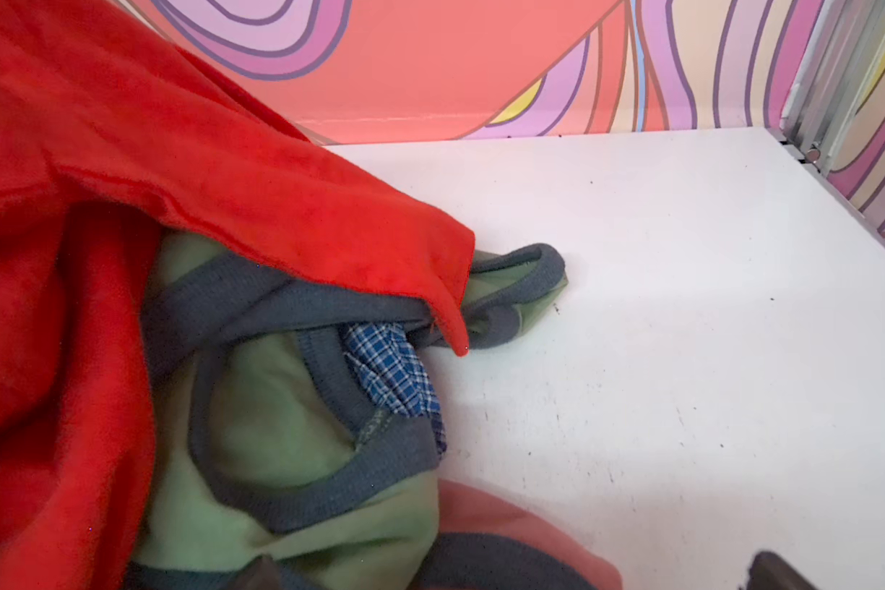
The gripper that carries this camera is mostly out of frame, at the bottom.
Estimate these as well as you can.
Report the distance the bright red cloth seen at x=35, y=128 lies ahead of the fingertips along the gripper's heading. Approx. 42 millimeters
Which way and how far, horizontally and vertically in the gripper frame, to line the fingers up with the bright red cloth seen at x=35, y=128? 94 millimeters left / 73 millimeters up
